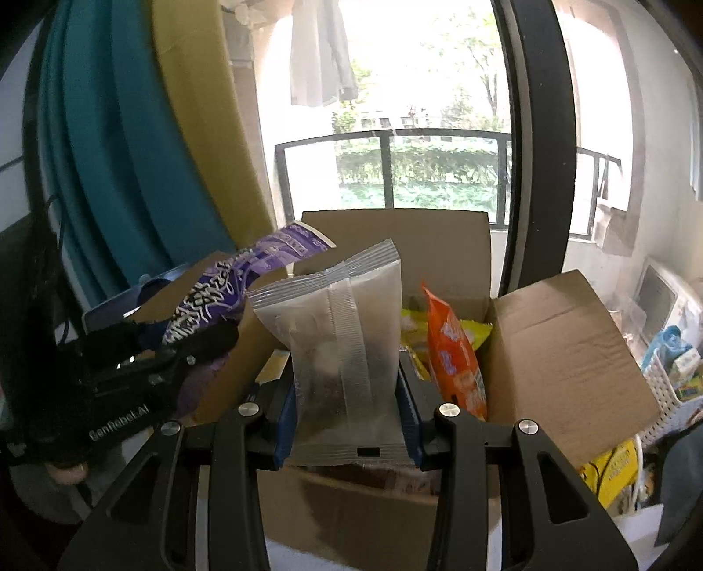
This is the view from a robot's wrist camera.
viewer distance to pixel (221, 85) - 0.212 metres
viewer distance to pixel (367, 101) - 1.431 metres
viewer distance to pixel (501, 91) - 1.124 metres
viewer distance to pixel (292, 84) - 0.980 metres
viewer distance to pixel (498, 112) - 1.208 metres
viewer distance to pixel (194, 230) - 0.336 metres
